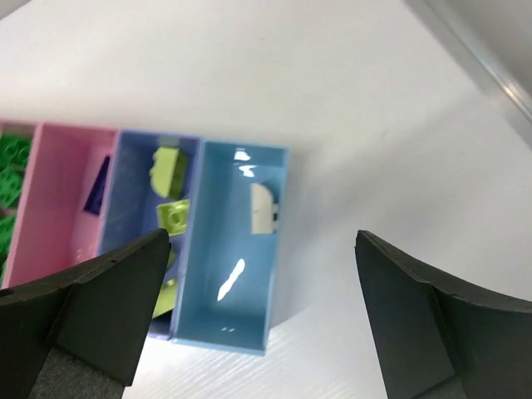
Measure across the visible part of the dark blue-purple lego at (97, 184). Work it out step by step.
Physical size ≈ 6.0 cm
Opposite edges: (90, 213), (104, 157)
Apparent size = √((104 − 90)² + (213 − 157)²) = 58 px
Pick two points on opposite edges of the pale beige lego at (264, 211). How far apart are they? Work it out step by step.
Physical size ≈ 4.4 cm
Opposite edges: (264, 186), (264, 233)
Apparent size = 233 − 186 = 47 px
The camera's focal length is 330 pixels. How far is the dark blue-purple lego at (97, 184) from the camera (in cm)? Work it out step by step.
Depth = focal length × physical size / apparent size = 330 × 6.0 / 58 = 34.1 cm
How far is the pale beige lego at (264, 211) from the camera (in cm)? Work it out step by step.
Depth = focal length × physical size / apparent size = 330 × 4.4 / 47 = 30.9 cm
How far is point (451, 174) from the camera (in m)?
0.33
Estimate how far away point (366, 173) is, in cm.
33.7
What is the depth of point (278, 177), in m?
0.34
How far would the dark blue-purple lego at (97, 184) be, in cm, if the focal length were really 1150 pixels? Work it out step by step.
Depth = focal length × physical size / apparent size = 1150 × 6.0 / 58 = 119.0 cm
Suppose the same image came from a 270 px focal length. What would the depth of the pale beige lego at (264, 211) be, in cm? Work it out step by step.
Depth = focal length × physical size / apparent size = 270 × 4.4 / 47 = 25.3 cm
